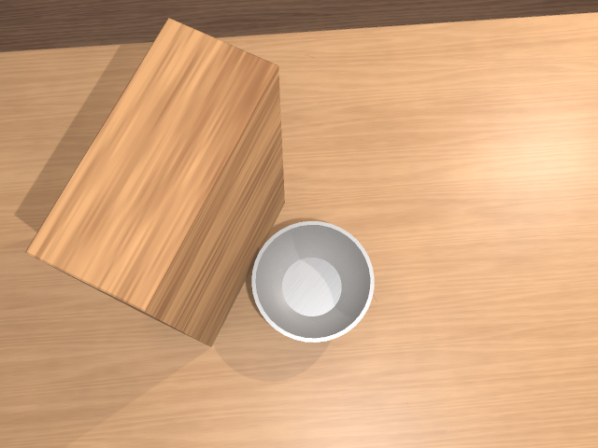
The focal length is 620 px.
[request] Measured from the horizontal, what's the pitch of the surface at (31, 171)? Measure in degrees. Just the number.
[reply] 0
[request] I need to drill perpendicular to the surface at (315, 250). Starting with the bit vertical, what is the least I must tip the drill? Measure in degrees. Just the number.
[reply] 41
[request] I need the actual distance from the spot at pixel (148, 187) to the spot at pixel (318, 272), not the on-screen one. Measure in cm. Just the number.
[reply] 23.9
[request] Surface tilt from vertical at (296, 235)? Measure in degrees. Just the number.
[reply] 24
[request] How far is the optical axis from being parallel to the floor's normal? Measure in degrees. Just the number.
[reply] 15
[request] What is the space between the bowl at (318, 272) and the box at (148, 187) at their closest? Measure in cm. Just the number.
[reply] 0.4
